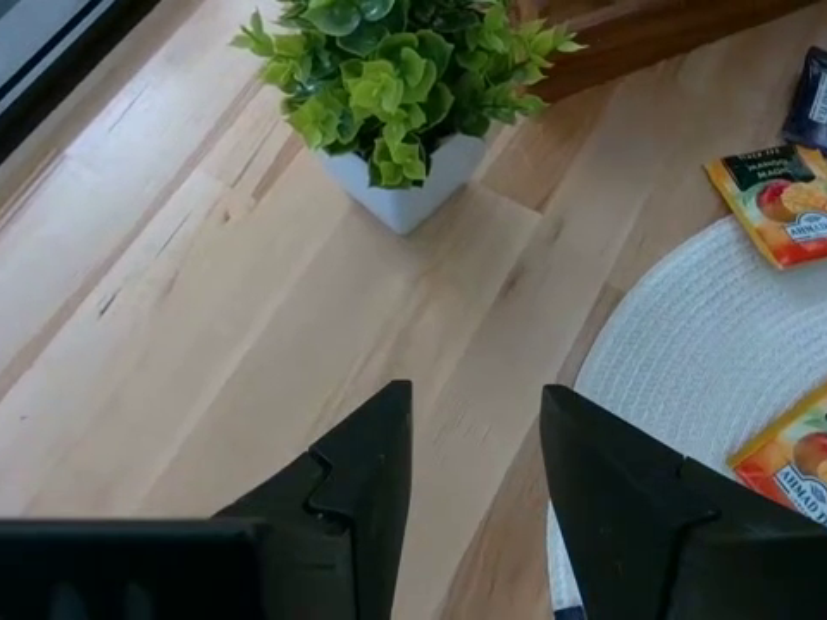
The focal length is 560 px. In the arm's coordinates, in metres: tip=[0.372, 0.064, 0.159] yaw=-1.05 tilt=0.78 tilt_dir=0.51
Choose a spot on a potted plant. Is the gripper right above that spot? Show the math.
Potted plant: pixel (400, 71)
Going straight down, the gripper lands at: (456, 501)
Offset right in the image: about -0.021 m
Offset up in the image: about 0.115 m
Image right, in the arm's axes = (cos(yaw), sin(yaw)) = (cos(-1.05), sin(-1.05)) = (0.498, -0.867)
Image up, in the arm's axes = (-sin(yaw), cos(yaw)) = (0.867, 0.498)
Move = offset right * image right + offset up * image up = -0.021 * (0.498, -0.867) + 0.115 * (0.867, 0.498) = (0.089, 0.075) m
New position = tip + move = (0.372, 0.064) + (0.089, 0.075) = (0.461, 0.139) m
Distance to move = sqrt(0.089^2 + 0.075^2) = 0.116 m
Lined up (within 0.02 m)? 0.116 >= 0.02, so no
